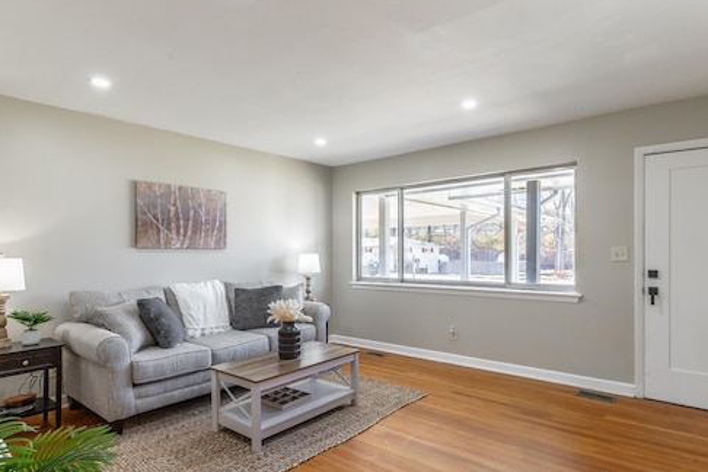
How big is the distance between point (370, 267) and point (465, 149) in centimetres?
188

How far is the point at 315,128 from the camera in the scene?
399 centimetres

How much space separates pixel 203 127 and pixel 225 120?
35cm

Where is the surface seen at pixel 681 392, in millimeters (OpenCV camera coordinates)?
(2519, 1207, 3156)

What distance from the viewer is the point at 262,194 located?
4865 mm

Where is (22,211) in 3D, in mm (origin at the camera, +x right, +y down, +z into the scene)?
(-2468, -174, 3239)

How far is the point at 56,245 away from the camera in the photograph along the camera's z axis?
3391 mm

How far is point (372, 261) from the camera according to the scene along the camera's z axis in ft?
17.7

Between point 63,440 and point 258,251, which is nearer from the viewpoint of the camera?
point 63,440

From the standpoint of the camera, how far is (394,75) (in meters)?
2.80

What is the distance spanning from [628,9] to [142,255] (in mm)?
3915

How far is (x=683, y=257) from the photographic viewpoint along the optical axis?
318 cm

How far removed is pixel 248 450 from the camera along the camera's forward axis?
2.50m

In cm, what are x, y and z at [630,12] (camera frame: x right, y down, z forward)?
(133, -107, 206)

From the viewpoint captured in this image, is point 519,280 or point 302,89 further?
point 519,280

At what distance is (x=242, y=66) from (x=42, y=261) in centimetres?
220

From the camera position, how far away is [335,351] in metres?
3.19

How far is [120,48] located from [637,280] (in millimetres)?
3974

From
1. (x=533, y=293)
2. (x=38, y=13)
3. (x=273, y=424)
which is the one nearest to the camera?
(x=38, y=13)

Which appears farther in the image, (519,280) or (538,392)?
(519,280)

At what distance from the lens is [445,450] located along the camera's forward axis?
2.49 metres

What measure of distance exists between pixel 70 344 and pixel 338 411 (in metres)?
1.96

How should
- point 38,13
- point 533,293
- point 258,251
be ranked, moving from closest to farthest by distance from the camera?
1. point 38,13
2. point 533,293
3. point 258,251
